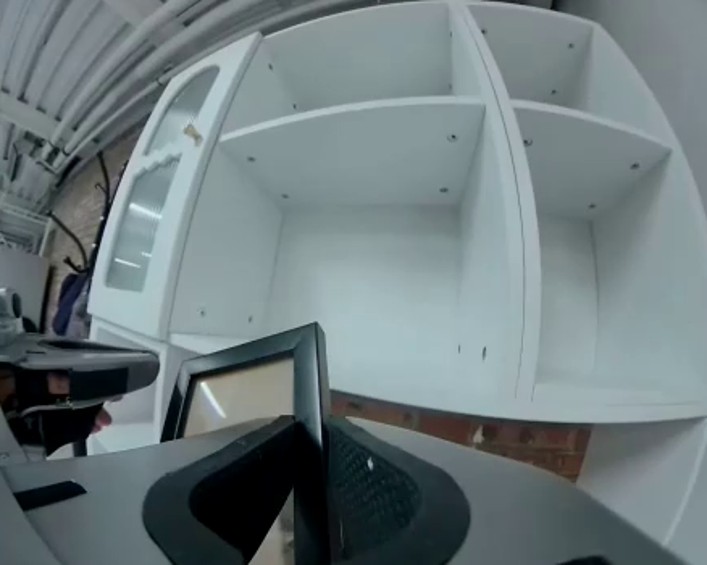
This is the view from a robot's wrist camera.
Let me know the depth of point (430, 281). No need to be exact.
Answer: Somewhere near 0.45 m.
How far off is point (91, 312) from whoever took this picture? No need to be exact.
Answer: 0.31 m from the camera.
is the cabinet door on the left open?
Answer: Yes, it's swung open.
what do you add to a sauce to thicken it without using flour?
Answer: A cornstarch slurry
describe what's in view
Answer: A white cabinet with bare compartments fills most of the view, with a glass-paned door standing open on the left. In the foreground, the gripper's black fingers hold a dark-framed item that looks like a picture frame. Brick shows below the cabinet and pipes run along the ceiling at the upper left.
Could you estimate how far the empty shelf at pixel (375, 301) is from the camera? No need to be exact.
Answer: The depth is 0.47 m.
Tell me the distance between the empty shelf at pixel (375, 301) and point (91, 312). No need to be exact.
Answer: It's about 0.58 m.
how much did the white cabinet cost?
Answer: Can't tell the cabinet's price from a photo.
